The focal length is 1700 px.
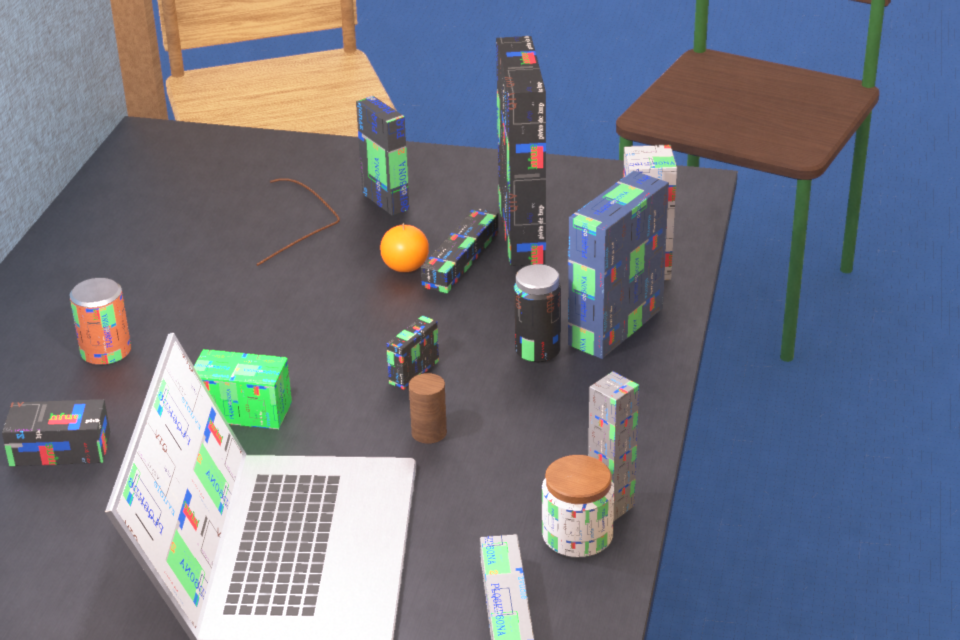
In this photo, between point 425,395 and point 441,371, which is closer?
point 425,395

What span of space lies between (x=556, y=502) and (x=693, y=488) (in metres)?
1.159

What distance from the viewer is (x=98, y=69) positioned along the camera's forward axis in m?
3.014

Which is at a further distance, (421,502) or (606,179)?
(606,179)

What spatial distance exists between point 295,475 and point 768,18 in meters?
3.085

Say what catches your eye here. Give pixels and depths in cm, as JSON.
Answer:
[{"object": "jar", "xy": [578, 506], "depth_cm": 208.0}]

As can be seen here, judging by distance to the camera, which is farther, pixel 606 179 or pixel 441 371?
pixel 606 179

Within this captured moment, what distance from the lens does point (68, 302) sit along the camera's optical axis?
263.3cm

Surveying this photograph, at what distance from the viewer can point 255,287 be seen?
265.7cm

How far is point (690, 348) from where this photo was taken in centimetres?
249.7

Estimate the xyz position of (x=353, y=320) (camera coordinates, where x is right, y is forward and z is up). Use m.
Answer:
(-0.192, 2.576, -0.001)

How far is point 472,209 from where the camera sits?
9.073 feet

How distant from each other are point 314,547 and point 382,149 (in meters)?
0.854

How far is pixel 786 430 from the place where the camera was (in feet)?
10.963

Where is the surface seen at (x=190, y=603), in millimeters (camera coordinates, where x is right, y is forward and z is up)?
(-343, 2015, -336)

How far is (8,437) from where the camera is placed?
89.56 inches

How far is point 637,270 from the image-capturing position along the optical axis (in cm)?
247.4

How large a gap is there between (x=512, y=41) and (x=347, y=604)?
1.016 m
